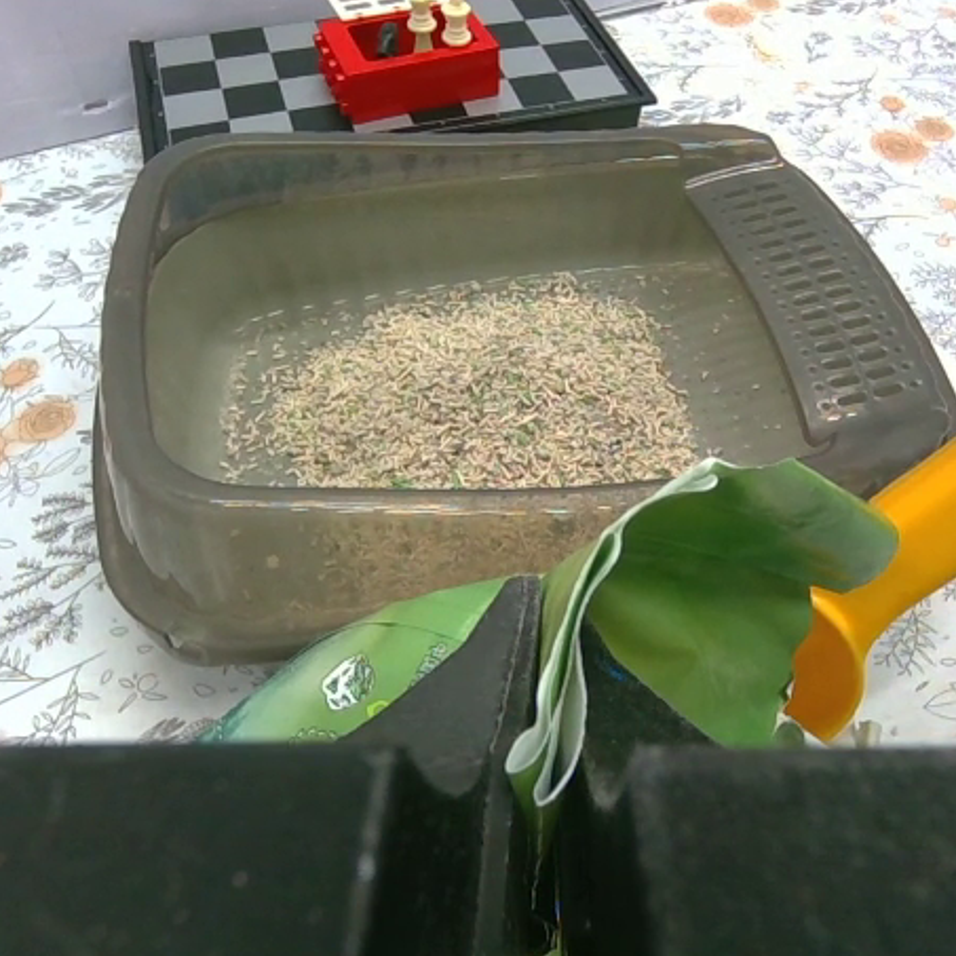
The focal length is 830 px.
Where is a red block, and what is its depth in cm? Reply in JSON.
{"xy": [410, 83], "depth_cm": 49.8}
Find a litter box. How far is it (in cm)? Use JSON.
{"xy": [794, 349], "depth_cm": 36.1}
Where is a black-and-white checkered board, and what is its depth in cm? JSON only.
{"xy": [252, 79], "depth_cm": 52.3}
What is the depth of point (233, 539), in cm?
26.1
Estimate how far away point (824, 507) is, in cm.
14.2
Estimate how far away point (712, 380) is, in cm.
44.3
